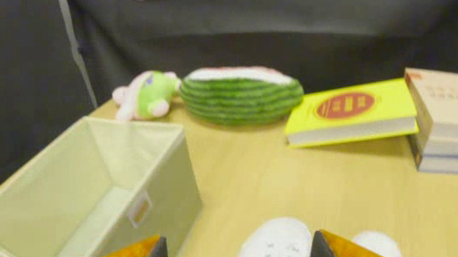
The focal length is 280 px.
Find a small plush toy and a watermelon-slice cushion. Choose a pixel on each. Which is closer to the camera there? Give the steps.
Small plush toy: pixel (146, 94), depth ≈ 68.3 cm
Watermelon-slice cushion: pixel (242, 93), depth ≈ 59.6 cm
Depths: 59.6 < 68.3
Answer: watermelon-slice cushion
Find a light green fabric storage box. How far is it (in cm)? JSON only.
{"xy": [90, 198], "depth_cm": 44.3}
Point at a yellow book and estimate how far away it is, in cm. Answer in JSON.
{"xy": [350, 111], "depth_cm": 55.1}
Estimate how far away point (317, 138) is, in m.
0.551
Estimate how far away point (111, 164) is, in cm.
45.5
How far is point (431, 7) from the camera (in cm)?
56.6
